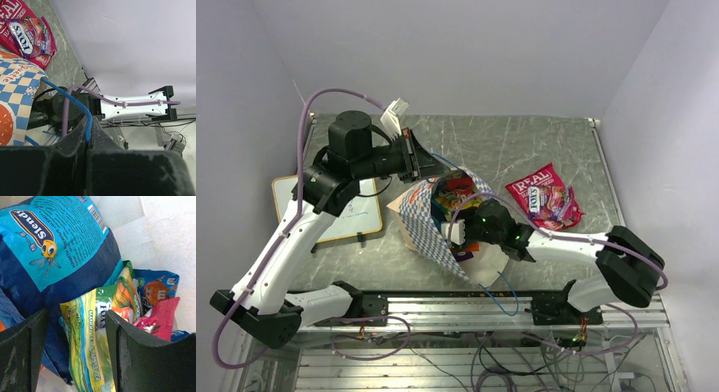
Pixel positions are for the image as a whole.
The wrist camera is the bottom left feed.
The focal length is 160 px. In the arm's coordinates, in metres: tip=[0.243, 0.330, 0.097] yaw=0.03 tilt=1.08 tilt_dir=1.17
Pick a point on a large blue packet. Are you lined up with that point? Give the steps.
Large blue packet: pixel (47, 257)
Going straight down, the gripper lands at: (79, 310)
Gap right in the image ≈ -0.038 m
Gap up in the image ≈ 0.042 m
Image right, in the arm's axes = (cos(yaw), sin(yaw)) = (cos(0.03), sin(0.03)) = (1.000, 0.030)
Image up, in the arm's axes = (-sin(yaw), cos(yaw)) = (-0.030, 1.000)
Move = gap right × image right + gap up × image up = -0.038 × (1.000, 0.030) + 0.042 × (-0.030, 1.000) = (-0.039, 0.041) m
New position = tip + move = (0.243, 0.330) + (-0.039, 0.041) = (0.204, 0.371) m
Distance to move = √((-0.039)² + 0.041²) = 0.057 m
Lined up (within 0.02 m)? 0.057 ≥ 0.02, so no
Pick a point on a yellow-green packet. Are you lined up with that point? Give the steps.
Yellow-green packet: pixel (92, 347)
Going straight down, the gripper lands at: (79, 310)
Gap right in the image ≈ 0.013 m
Gap up in the image ≈ -0.034 m
Image right, in the arm's axes = (cos(yaw), sin(yaw)) = (cos(0.03), sin(0.03)) = (1.000, 0.030)
Image up, in the arm's axes = (-sin(yaw), cos(yaw)) = (-0.030, 1.000)
Move = gap right × image right + gap up × image up = 0.013 × (1.000, 0.030) + (-0.034) × (-0.030, 1.000) = (0.014, -0.034) m
New position = tip + move = (0.243, 0.330) + (0.014, -0.034) = (0.257, 0.296) m
Distance to move = √(0.014² + (-0.034)²) = 0.037 m
Lined up (within 0.02 m)? 0.037 ≥ 0.02, so no
